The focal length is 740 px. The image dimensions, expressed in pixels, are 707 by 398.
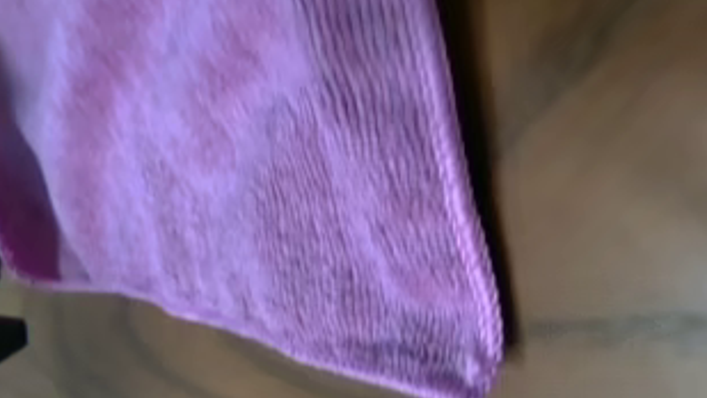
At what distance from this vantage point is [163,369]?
292 mm

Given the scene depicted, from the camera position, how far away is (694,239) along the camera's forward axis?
104mm

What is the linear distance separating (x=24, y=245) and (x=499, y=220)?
247mm

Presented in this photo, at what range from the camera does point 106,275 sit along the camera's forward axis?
283 mm

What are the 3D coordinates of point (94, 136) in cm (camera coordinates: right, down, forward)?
(-8.3, -2.0, 24.2)

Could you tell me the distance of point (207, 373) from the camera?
0.26 meters

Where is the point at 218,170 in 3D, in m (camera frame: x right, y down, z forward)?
(-0.034, -0.007, 0.191)

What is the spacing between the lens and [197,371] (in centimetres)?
26.6

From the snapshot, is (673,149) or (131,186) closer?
(673,149)

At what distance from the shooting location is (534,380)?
0.14m

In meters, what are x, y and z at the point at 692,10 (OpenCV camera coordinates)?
(0.044, -0.024, 0.096)

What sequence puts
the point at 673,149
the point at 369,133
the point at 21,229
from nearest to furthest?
1. the point at 673,149
2. the point at 369,133
3. the point at 21,229

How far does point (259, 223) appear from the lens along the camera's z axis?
0.589 ft

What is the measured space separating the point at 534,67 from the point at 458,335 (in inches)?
2.14

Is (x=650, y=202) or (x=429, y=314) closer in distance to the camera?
(x=650, y=202)

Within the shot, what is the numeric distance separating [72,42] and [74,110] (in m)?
0.03

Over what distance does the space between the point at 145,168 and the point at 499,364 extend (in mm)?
131

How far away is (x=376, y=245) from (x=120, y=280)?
15.5cm

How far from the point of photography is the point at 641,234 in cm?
11.1

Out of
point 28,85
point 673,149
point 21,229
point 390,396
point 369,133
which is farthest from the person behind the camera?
point 21,229

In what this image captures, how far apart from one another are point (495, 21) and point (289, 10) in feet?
0.14

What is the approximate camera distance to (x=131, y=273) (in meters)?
0.26

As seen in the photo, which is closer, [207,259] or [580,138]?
[580,138]
